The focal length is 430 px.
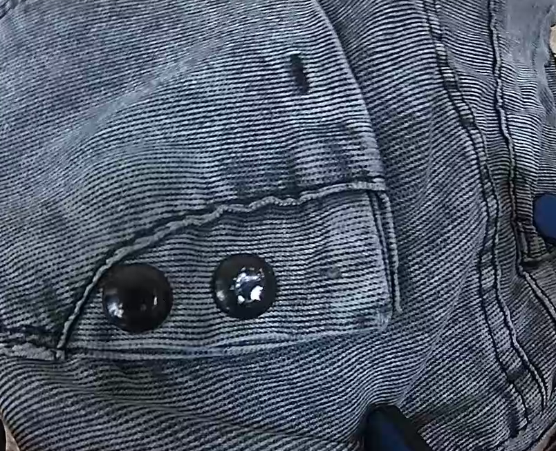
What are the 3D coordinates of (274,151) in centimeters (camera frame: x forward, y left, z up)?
(9.9, 0.0, 1.7)

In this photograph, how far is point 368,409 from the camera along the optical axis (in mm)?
100

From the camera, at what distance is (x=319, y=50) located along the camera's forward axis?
4.06 inches

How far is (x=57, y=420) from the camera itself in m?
0.08

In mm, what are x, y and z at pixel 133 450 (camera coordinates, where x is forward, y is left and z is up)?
(79, 30, -49)

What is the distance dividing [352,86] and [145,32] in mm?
55

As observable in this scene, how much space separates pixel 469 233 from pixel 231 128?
7.0cm

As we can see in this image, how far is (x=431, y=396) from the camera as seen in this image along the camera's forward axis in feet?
0.36

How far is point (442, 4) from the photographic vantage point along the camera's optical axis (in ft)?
0.40

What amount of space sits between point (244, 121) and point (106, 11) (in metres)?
0.05

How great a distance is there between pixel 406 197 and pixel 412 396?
5.4 centimetres

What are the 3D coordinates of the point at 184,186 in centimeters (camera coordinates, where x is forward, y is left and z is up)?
(9.4, 2.1, 0.9)

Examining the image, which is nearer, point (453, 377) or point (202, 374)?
point (202, 374)

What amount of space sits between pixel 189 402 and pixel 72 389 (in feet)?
0.09

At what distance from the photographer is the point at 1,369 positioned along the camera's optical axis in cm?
8.1

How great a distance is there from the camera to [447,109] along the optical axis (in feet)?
0.37

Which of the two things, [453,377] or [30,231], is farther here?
[453,377]

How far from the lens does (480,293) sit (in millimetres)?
118

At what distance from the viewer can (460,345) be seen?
114mm

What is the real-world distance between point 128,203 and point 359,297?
58mm
